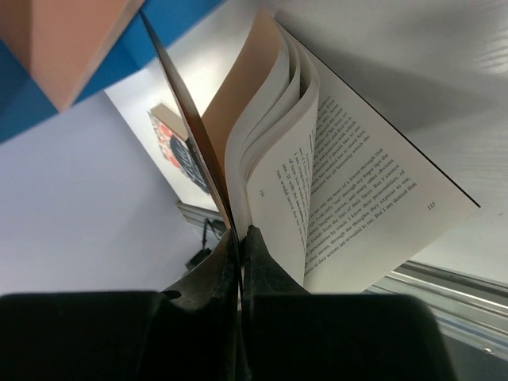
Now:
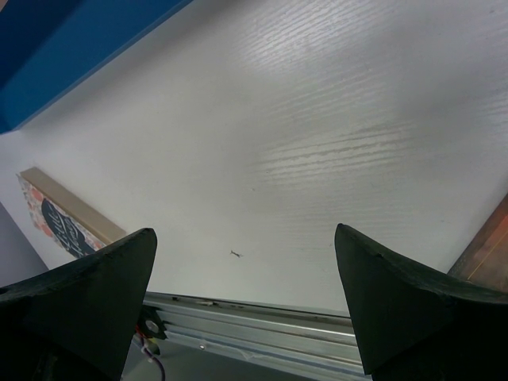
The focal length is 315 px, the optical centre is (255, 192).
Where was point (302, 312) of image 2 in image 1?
[436, 271]
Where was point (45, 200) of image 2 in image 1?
[173, 136]
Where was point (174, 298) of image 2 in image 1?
hidden
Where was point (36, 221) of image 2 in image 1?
[165, 153]
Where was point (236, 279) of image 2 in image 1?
hidden
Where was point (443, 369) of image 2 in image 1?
on the gripper
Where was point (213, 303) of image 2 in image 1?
hidden
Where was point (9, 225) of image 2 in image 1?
[142, 152]
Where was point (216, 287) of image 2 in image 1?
hidden
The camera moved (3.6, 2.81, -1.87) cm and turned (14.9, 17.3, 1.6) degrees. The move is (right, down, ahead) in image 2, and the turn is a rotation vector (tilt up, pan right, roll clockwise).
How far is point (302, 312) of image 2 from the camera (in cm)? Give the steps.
Same point in image 1: (436, 271)
Lens distortion: small
With the camera's turn undone = (436, 271) rotated by (-14.9, -17.3, -1.6) degrees = (339, 347)
Disparity in x = 339 - 302 = 37 px
Pixels from centre = 339 - 255 = 84 px
Depth = (focal length · move right - pixels from centre · move ahead) / disparity = (315 · 3.6 - 84 · (-1.87)) / 37 = (1134 - (-157.08)) / 37 = 1291.08 / 37 = 34.9 cm
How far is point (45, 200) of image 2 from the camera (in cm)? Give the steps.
Same point in image 1: (173, 136)
Lens distortion: small
With the camera's turn undone = (173, 136) rotated by (-14.9, -17.3, -1.6) degrees = (60, 221)
Disparity in y = 221 - 200 = 21 px
Pixels from centre = 221 - 192 = 29 px
Depth = (focal length · move down - pixels from centre · move ahead) / disparity = (315 · 2.81 - 29 · (-1.87)) / 21 = (885.15 - (-54.23)) / 21 = 939.38 / 21 = 44.7 cm
